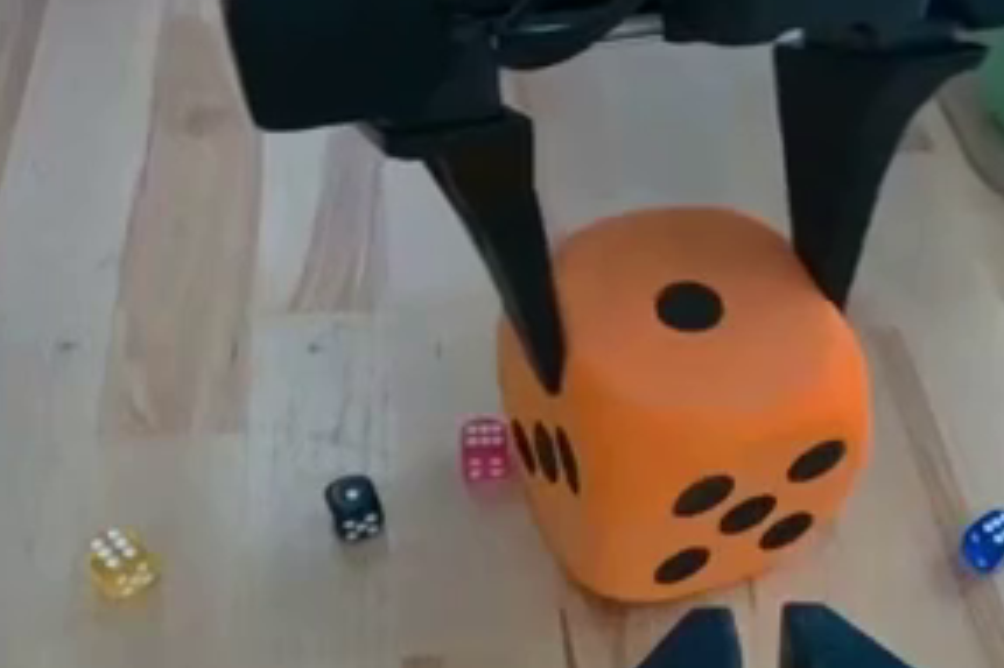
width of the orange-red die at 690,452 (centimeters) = 9
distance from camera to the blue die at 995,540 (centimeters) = 34
